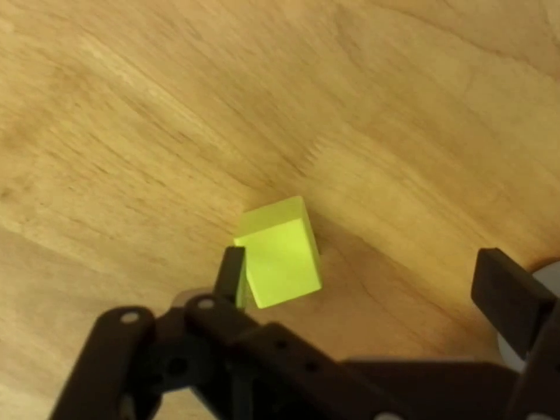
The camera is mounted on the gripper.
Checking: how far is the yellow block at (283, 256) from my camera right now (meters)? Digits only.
0.17

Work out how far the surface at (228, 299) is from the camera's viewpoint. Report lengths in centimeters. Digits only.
12

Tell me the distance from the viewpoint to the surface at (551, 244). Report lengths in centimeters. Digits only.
22

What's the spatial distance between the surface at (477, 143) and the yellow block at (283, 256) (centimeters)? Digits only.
11

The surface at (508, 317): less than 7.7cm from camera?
No.

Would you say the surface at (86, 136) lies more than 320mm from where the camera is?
No.

